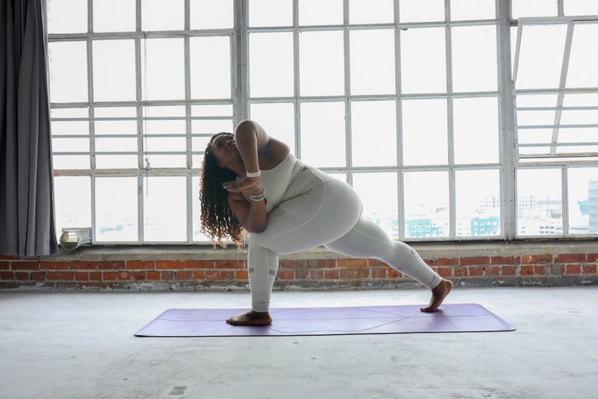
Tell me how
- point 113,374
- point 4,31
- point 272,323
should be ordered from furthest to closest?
point 4,31 → point 272,323 → point 113,374

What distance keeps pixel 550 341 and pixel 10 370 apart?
7.74 feet

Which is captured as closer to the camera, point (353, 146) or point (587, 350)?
point (587, 350)

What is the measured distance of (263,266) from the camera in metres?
2.61

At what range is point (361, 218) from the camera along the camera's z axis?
8.93ft

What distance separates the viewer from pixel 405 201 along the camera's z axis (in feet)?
13.0

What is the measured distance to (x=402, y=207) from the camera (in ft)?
12.9

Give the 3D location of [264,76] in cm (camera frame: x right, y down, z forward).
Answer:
(-28, -101, 398)

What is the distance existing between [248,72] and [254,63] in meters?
0.10

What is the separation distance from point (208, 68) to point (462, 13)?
6.94 ft

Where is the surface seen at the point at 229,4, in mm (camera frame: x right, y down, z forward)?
(-567, -1601, 3977)

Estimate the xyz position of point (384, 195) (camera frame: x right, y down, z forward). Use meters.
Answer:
(0.70, -0.03, 3.96)

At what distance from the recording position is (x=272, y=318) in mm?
2844

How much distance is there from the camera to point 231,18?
398 centimetres

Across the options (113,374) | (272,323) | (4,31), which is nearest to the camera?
(113,374)

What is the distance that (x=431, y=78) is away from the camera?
394 centimetres

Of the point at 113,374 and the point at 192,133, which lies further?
the point at 192,133

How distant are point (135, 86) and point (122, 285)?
163 centimetres

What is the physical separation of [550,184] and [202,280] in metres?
2.90

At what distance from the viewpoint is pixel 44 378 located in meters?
1.85

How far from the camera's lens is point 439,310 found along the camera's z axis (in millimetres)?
2941

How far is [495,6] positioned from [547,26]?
434mm

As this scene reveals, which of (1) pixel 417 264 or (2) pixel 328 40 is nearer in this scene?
(1) pixel 417 264
